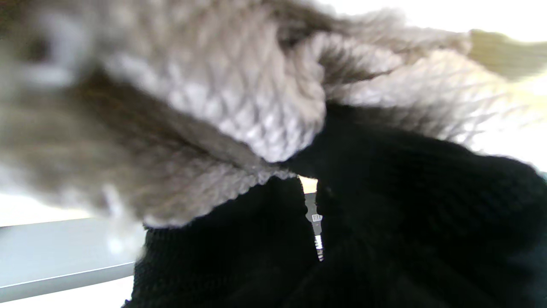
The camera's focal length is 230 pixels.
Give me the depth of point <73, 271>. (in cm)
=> 45.9 cm.
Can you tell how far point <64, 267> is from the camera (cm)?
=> 45.5 cm.
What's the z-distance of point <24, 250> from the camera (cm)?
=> 44.4 cm.
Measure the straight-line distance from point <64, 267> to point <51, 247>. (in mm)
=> 47 mm.
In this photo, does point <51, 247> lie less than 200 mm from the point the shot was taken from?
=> No.
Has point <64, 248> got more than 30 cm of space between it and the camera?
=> Yes.
